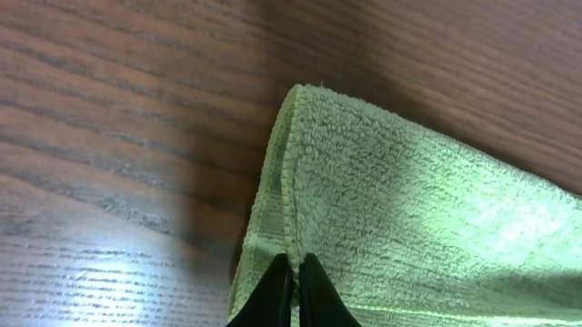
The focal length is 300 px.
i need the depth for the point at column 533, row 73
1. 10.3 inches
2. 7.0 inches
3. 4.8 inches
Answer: 2.
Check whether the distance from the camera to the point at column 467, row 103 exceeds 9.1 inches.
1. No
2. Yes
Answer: 1.
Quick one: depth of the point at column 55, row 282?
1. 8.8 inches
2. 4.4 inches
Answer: 2.
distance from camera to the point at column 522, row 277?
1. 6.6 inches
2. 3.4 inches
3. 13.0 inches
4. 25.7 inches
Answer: 1.
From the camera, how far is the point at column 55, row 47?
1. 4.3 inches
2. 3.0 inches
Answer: 1.
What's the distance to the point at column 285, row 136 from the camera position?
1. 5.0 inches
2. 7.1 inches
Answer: 1.
